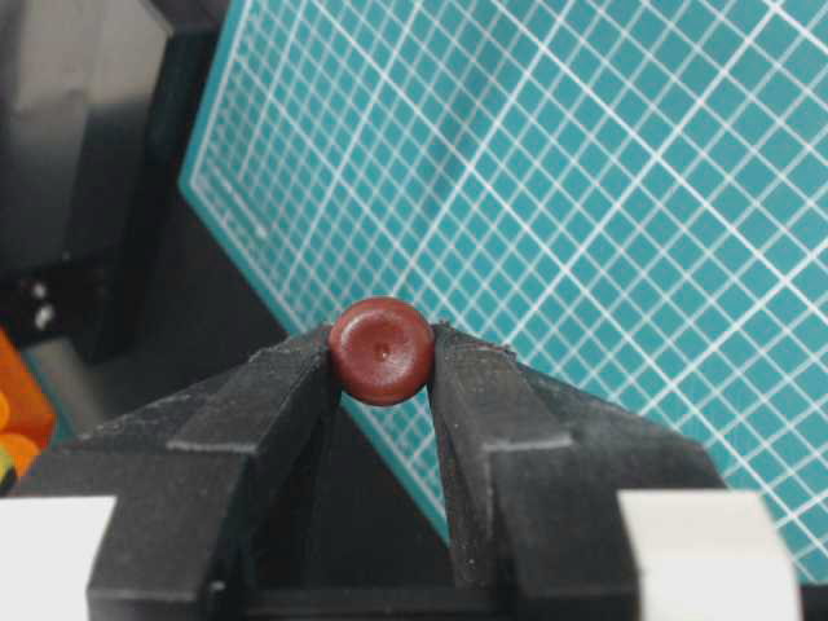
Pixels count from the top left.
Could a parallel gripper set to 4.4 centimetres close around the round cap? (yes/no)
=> Yes
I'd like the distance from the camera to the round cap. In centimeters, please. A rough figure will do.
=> About 14 centimetres.
